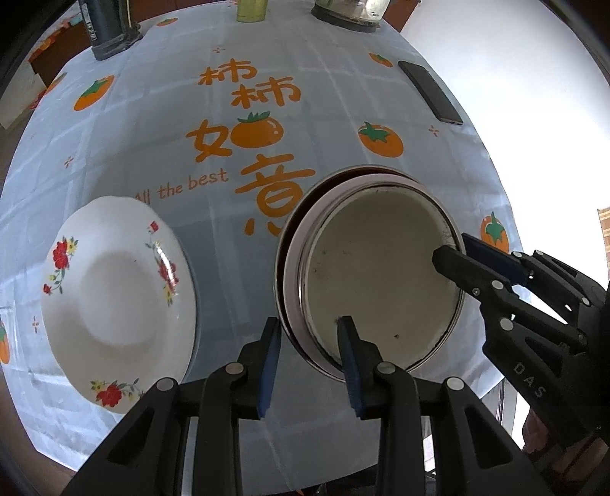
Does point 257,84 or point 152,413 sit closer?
point 152,413

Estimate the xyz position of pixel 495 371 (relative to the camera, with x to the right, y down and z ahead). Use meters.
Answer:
(0.285, 0.165, 0.239)

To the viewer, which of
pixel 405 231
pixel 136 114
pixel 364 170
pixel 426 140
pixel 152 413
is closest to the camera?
pixel 152 413

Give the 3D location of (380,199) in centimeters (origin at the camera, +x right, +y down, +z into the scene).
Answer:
(4.2, -3.6, 12.7)

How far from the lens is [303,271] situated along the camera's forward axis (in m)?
0.103

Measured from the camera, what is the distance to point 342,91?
25.6 centimetres

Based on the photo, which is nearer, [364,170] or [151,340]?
[364,170]

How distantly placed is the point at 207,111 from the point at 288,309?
250mm

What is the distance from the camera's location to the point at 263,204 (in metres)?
0.208

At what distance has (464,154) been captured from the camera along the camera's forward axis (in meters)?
0.289

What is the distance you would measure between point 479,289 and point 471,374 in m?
0.223

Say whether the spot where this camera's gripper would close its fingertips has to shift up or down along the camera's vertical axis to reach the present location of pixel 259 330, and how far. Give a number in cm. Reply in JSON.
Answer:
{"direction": "down", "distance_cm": 2.2}

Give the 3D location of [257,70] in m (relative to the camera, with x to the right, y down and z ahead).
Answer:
(-0.069, -0.266, 0.237)

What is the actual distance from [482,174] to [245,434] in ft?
1.579

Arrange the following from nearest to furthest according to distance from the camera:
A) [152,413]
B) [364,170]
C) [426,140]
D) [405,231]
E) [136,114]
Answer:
1. [152,413]
2. [364,170]
3. [405,231]
4. [136,114]
5. [426,140]

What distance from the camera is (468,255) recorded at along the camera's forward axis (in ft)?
0.442

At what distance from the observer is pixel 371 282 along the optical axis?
0.155 metres

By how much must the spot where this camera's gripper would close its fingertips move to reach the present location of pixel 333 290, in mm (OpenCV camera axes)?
(16, -17, 17)

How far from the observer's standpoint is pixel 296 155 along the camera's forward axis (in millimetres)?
223

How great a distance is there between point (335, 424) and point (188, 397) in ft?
0.594

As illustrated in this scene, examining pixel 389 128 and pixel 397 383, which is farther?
pixel 389 128

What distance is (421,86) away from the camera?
294 mm

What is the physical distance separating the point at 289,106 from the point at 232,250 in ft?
0.604

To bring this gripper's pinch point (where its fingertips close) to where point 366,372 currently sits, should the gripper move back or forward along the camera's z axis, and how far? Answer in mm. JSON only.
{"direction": "back", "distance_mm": 55}

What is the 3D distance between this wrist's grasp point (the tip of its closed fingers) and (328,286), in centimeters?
2.8

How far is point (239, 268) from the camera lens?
19.5 centimetres

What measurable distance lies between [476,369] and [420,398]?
27.2cm
